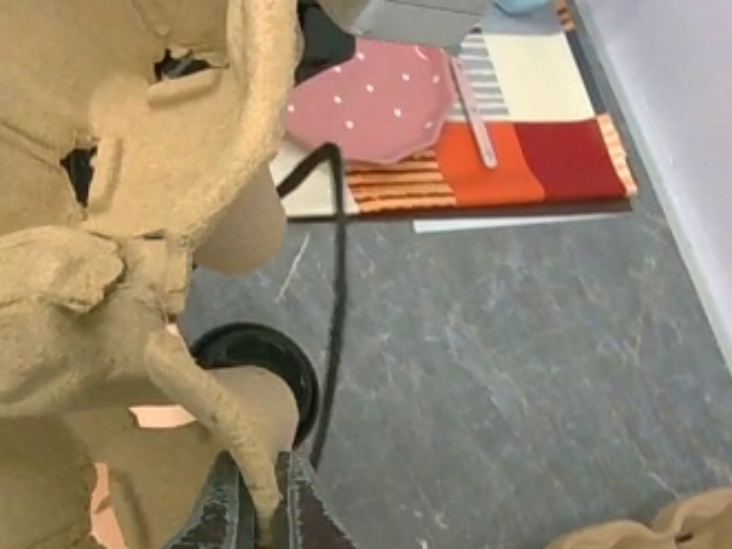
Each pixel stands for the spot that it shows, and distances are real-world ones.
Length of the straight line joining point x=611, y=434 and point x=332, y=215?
roughly 29.2 centimetres

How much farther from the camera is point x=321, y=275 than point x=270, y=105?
Point x=321, y=275 sits 55.9 centimetres further back.

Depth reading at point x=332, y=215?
About 70.5 centimetres from the camera.

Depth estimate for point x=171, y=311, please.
Depth: 12.3 centimetres.

